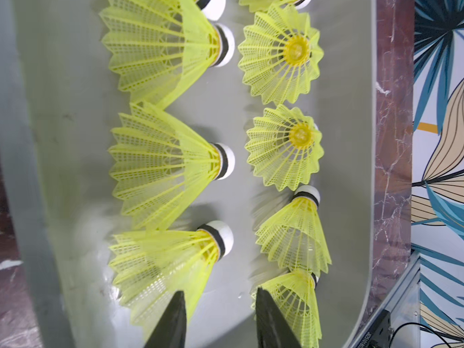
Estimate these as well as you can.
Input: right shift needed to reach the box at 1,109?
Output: no
